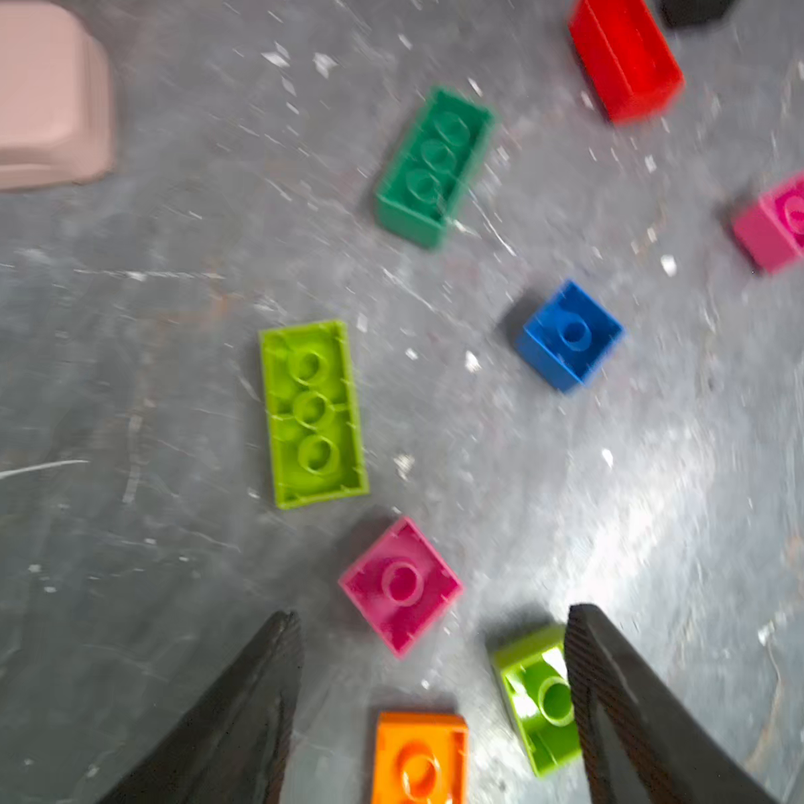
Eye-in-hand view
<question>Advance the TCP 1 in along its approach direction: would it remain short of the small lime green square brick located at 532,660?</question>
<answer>Yep.</answer>
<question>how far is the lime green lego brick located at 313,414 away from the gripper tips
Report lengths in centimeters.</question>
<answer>Measured from the fingertips, the lime green lego brick located at 313,414 is 10 cm away.</answer>
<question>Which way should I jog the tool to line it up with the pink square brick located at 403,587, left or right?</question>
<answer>The pink square brick located at 403,587 is positioned to the gripper's left.</answer>
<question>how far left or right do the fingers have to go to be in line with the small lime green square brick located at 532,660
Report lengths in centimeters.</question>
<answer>The lateral move that lines the hand up with the small lime green square brick located at 532,660 is 3 cm to the right.</answer>
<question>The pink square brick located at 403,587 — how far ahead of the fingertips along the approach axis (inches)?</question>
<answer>The axial distance from the jaws to the pink square brick located at 403,587 is 2 in.</answer>
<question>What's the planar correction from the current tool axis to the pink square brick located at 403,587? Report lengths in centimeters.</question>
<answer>The alignment correction needed for the pink square brick located at 403,587 in the gripper frame is 1 cm to the left and 4 cm down.</answer>
